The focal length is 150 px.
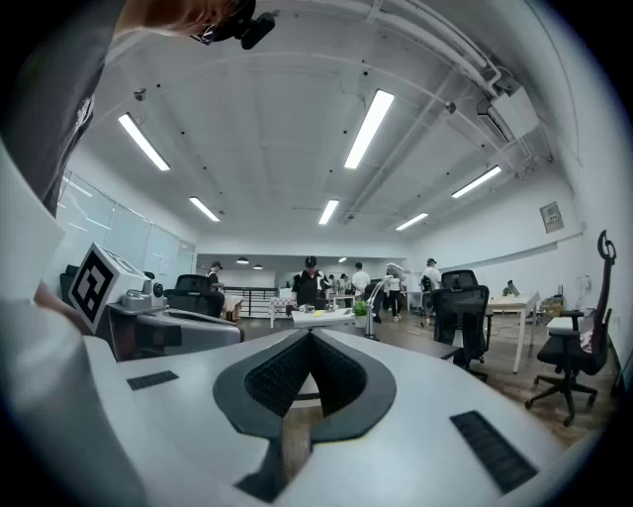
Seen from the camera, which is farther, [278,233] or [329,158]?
[278,233]

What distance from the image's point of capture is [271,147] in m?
2.486

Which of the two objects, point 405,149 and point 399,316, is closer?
point 405,149

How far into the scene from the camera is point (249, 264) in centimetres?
499.7

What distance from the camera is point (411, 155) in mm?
2377

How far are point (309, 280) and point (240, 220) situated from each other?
390.6 cm

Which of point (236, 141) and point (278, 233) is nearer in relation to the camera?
point (236, 141)

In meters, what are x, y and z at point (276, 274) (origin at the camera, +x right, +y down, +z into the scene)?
(-1.373, 0.755, 5.036)

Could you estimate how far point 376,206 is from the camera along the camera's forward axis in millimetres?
4386

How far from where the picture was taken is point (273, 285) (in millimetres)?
4934

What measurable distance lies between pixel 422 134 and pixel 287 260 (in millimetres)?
4927

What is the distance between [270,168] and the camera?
10.028ft

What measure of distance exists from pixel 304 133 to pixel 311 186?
153.2cm

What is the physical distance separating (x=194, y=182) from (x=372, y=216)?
5.448 metres

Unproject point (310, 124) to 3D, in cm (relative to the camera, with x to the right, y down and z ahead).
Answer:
(-10.3, -214.5, 204.8)

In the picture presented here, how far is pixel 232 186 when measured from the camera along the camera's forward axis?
3.532 m

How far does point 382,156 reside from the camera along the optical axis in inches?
101.78
